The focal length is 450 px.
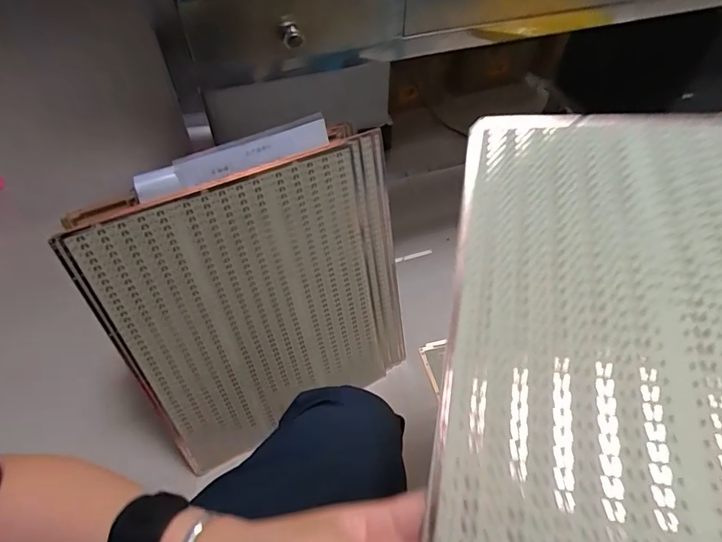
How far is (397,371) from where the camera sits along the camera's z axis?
980mm

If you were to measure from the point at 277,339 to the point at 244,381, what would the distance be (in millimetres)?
94

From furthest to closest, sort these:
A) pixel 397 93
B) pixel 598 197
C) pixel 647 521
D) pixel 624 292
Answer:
1. pixel 397 93
2. pixel 598 197
3. pixel 624 292
4. pixel 647 521

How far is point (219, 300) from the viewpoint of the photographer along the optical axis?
0.692m

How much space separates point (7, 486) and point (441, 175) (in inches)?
41.77

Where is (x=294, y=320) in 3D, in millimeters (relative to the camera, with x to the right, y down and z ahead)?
(-114, 86, 774)

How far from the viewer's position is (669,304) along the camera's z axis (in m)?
0.299

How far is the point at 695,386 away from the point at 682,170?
0.611 ft

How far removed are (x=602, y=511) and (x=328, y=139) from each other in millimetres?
580

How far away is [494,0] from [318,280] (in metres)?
0.549

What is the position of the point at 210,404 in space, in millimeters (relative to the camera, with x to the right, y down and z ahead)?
(-254, 226, 765)

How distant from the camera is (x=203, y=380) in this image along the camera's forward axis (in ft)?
2.436

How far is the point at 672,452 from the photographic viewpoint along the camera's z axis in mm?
249

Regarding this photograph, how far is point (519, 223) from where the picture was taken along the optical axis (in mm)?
352

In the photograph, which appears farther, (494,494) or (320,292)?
(320,292)

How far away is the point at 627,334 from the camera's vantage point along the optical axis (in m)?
0.292

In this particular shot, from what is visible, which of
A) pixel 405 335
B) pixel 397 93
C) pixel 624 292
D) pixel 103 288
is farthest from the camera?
pixel 397 93

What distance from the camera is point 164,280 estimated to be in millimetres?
629

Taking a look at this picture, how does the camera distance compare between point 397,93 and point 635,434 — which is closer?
point 635,434

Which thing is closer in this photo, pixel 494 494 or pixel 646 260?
pixel 494 494

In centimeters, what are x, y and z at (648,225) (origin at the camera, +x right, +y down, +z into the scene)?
(21.5, -3.4, 33.7)

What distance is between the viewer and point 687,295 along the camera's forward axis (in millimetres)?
301

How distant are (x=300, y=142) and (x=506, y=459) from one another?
1.747 ft
